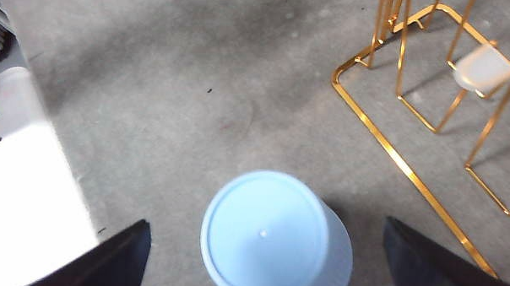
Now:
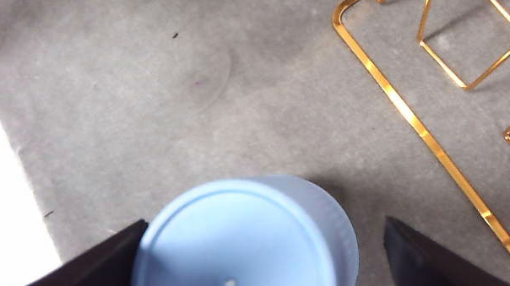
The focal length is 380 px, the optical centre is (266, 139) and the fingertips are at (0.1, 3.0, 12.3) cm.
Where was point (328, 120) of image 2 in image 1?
[329, 155]
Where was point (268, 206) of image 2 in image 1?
[285, 187]
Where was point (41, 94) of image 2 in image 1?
[100, 134]
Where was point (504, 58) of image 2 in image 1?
[455, 104]
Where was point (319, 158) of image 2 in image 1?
[322, 185]
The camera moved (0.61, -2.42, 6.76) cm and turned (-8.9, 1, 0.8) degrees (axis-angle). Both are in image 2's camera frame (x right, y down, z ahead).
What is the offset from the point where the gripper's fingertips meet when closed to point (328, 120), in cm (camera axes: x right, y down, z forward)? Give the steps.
Match in image 1: (329, 155)
Lens distortion: small
Corrected for the turn = (329, 155) rotated by (8.9, -1, -0.8) degrees = (322, 95)
Parallax in y = 95 - 120 = -25 px
Pixels from centre = 95 - 139 = -44 px
Depth = (focal length · move down - pixels from centre · move ahead) / parallax = (380 · (-2.42) - (-44) · 6.76) / (-25) = (-919.6 - (-297.44)) / (-25) = -622.16 / (-25) = 24.9 cm
Right of the camera = (x - centre x) · depth / focal length = (328 - 266) · 24.9 / 380 = 4.1 cm
Down from the camera = (y - centre y) · depth / focal length = (120 - 139) · 24.9 / 380 = -1.2 cm
Offset = (right, down, depth) - fingertips = (4.1, -1.2, 24.9) - (0.1, 3.0, 12.3) = (4.0, -4.2, 12.6) cm
If I closed now, would that point be between the fingertips? no
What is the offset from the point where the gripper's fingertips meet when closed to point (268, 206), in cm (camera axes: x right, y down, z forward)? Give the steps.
Match in image 1: (285, 187)
Lens distortion: small
Corrected for the turn = (285, 187) rotated by (8.9, -1, -0.8) degrees = (278, 127)
Parallax in y = 127 - 206 = -79 px
Pixels from centre = 127 - 139 = -12 px
Depth = (focal length · move down - pixels from centre · move ahead) / parallax = (380 · (-2.42) - (-12) · 6.76) / (-79) = (-919.6 - (-81.12)) / (-79) = -838.48 / (-79) = 10.6 cm
Right of the camera = (x - centre x) · depth / focal length = (268 - 266) · 10.6 / 380 = 0.1 cm
Down from the camera = (y - centre y) · depth / focal length = (206 - 139) · 10.6 / 380 = 1.9 cm
Offset = (right, down, depth) - fingertips = (0.1, 1.9, 10.6) - (0.1, 3.0, 12.3) = (0.0, -1.1, -1.7) cm
If I closed now, would that point be between the fingertips? maybe
